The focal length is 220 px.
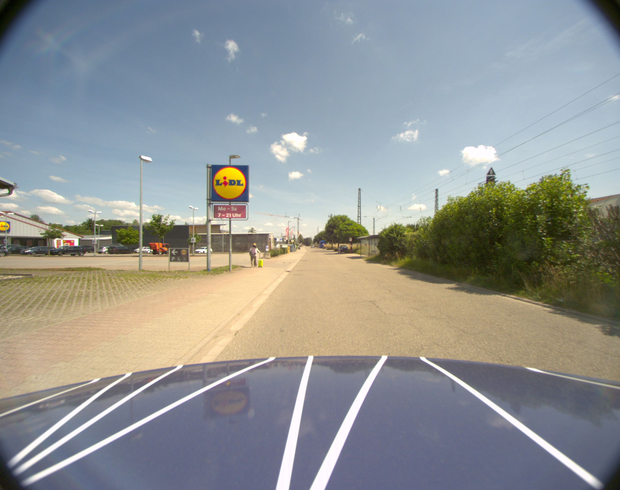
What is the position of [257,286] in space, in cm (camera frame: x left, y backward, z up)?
(221, -888, -158)

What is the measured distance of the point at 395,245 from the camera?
16.6 metres

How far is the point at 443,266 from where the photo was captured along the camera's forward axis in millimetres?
10578

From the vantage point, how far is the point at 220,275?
1133 cm

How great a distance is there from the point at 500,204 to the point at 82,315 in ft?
41.3

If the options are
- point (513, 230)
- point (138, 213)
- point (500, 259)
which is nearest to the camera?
point (513, 230)

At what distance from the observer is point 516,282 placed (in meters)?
6.56

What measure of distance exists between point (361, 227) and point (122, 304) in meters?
35.1

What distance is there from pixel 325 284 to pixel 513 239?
643 cm

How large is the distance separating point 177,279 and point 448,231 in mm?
12380

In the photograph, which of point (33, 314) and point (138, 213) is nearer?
point (33, 314)

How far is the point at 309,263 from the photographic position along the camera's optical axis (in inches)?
805

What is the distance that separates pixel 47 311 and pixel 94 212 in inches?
1385

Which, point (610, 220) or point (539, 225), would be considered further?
point (539, 225)

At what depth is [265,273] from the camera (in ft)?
42.0

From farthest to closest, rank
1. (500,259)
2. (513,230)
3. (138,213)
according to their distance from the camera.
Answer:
1. (138,213)
2. (500,259)
3. (513,230)

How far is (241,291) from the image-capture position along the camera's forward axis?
25.9 ft

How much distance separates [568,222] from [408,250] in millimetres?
9258

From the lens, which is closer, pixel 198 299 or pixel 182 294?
pixel 198 299

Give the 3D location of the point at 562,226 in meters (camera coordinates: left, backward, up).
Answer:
(-6.77, -5.87, 0.56)

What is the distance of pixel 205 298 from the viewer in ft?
21.8

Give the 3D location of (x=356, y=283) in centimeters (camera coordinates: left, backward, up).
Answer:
(-193, -935, -155)

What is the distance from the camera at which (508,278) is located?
7.09 meters
